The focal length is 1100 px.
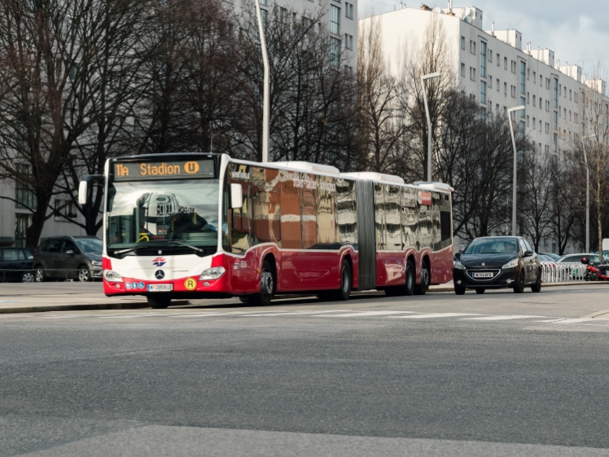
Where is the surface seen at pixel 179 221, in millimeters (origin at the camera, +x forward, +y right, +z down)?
(21027, -2398, -125)

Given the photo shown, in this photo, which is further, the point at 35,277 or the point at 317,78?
the point at 317,78

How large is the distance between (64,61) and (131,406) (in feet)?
119

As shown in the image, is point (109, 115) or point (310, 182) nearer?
point (310, 182)

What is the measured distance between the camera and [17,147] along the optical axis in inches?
1543

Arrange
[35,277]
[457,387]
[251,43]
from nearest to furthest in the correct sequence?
[457,387] → [35,277] → [251,43]

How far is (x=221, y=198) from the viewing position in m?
20.9

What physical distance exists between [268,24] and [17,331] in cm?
3647

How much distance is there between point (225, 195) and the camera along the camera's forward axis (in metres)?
21.0

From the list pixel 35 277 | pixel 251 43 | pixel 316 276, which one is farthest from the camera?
pixel 251 43

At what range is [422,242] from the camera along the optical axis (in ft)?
103

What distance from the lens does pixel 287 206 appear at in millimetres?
23533

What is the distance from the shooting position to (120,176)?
70.3ft

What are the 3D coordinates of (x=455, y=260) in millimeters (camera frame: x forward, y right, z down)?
(31840, 4393, 923)

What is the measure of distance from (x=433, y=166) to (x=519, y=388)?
60701 mm

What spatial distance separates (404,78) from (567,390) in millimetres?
62649

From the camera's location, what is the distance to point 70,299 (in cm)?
2293

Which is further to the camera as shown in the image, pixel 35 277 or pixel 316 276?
pixel 35 277

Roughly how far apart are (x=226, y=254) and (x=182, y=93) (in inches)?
889

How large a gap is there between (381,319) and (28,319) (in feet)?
17.8

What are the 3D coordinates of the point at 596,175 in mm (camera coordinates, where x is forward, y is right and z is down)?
(58525, 15613, -2831)

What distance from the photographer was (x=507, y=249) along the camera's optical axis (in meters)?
31.6

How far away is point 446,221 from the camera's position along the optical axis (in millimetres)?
33824
